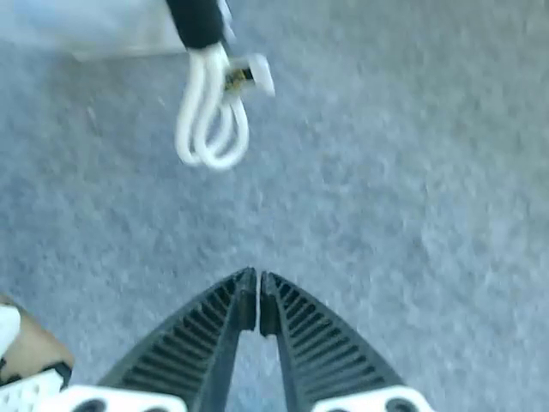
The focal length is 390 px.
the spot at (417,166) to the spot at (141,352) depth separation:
0.172 meters
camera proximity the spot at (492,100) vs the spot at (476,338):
the spot at (476,338)
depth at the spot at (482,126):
0.267 meters
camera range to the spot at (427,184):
0.257 meters
